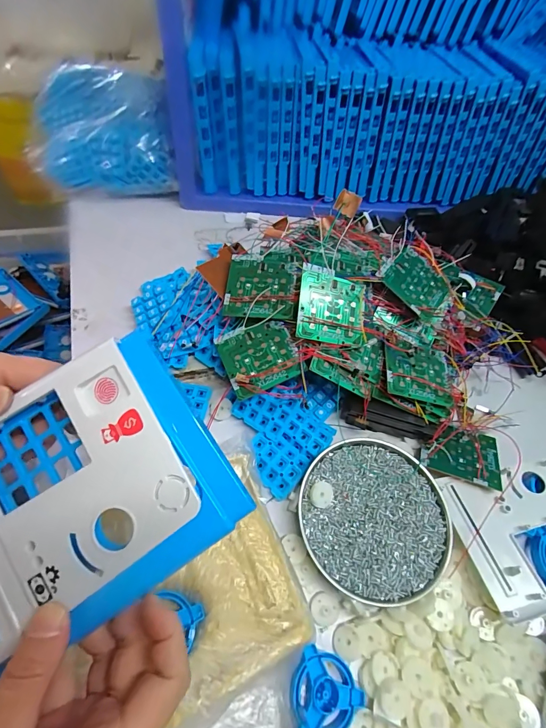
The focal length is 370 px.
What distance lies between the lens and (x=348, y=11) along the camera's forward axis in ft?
1.714

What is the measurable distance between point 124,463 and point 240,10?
60.7 centimetres

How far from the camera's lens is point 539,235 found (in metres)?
0.491

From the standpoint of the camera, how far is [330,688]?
268 mm

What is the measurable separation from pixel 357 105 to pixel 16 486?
0.554 metres

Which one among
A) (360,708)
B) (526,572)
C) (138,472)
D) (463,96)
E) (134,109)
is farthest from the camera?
(134,109)

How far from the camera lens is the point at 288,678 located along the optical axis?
0.268 meters

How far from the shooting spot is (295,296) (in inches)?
14.74

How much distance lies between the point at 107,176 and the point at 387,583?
600mm

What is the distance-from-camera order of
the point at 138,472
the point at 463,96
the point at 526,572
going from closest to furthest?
the point at 138,472 → the point at 526,572 → the point at 463,96

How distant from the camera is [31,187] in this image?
58.02 inches

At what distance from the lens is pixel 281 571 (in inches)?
11.50

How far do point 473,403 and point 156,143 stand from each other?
0.541 meters

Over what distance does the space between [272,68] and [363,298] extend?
30.5 cm

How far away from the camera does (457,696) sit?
27.2 cm

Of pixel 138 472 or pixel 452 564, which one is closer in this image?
pixel 138 472

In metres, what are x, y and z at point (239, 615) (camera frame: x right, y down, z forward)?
(-0.025, 0.188, 0.272)

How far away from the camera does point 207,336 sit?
1.331ft

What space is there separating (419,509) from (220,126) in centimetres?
51.4

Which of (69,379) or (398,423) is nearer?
(69,379)

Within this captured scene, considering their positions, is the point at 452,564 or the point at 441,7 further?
the point at 441,7

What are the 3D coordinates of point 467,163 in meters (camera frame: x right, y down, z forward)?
(0.291, -0.300, 0.547)

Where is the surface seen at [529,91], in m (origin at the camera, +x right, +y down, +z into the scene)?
(0.335, -0.356, 0.478)
